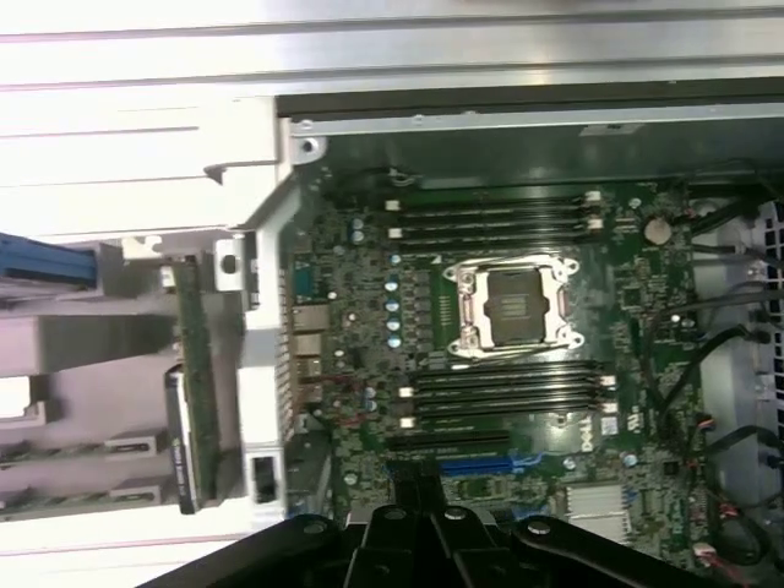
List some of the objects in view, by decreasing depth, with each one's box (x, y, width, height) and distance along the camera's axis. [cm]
- black cable: [673, 158, 111, 77], 38.2 cm
- black cable: [701, 281, 83, 52], 37.6 cm
- black cable: [702, 425, 82, 32], 37.5 cm
- black cable: [692, 244, 92, 27], 36.9 cm
- black cable: [713, 511, 59, 55], 36.1 cm
- silver CPU socket: [443, 254, 141, 106], 36.0 cm
- green computer motherboard: [284, 184, 423, 384], 36.0 cm
- black cable: [639, 290, 145, 117], 35.5 cm
- blue plastic part: [440, 454, 104, 23], 35.3 cm
- black cable: [658, 325, 93, 93], 35.3 cm
- blue plastic part: [294, 266, 21, 32], 35.3 cm
- green RAM stick: [165, 256, 56, 257], 29.5 cm
- blue plastic part: [0, 233, 98, 55], 26.5 cm

